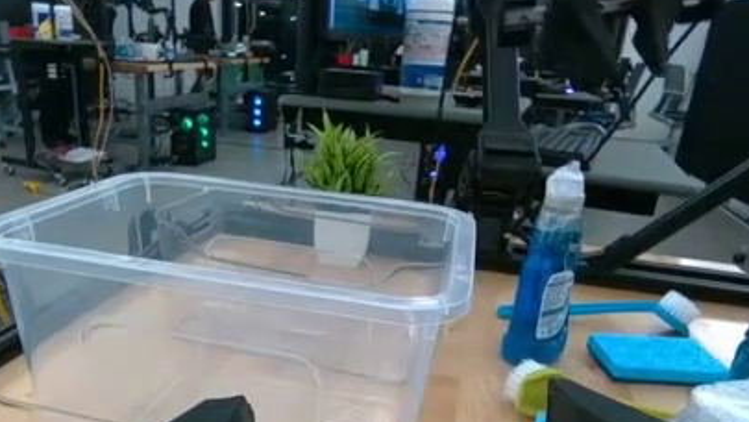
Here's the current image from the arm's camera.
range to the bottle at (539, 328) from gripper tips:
16.6 in
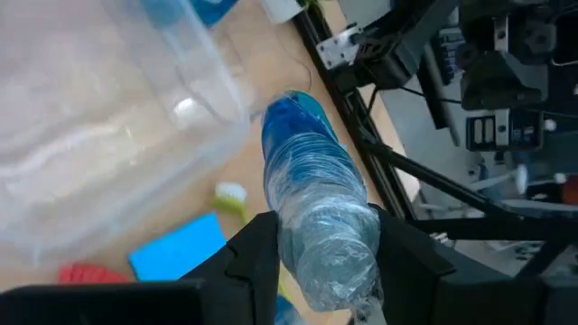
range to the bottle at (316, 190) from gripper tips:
0.7 in
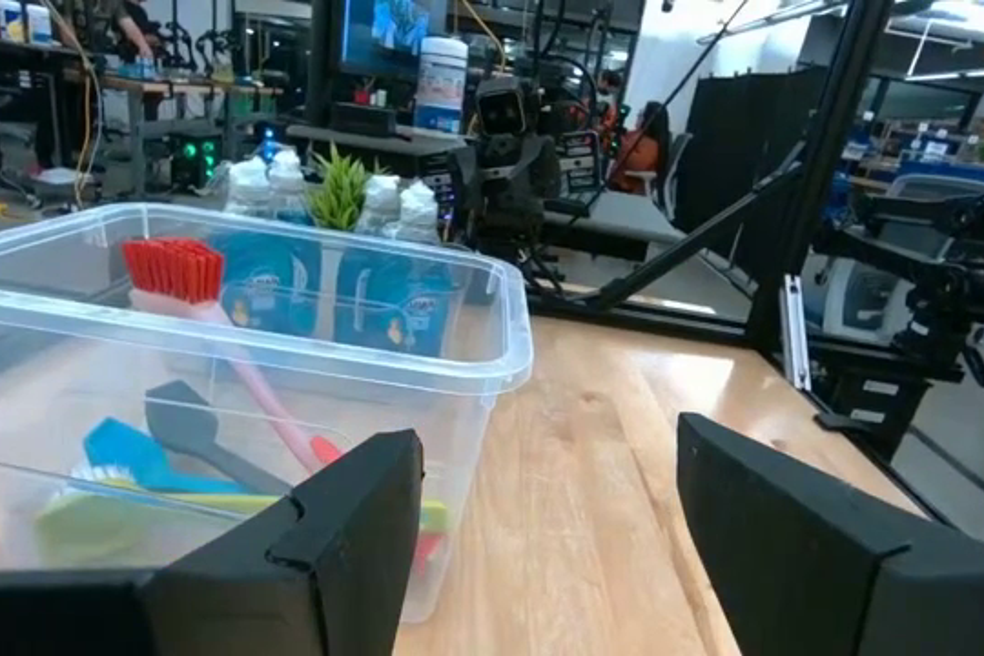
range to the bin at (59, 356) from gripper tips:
8.2 in
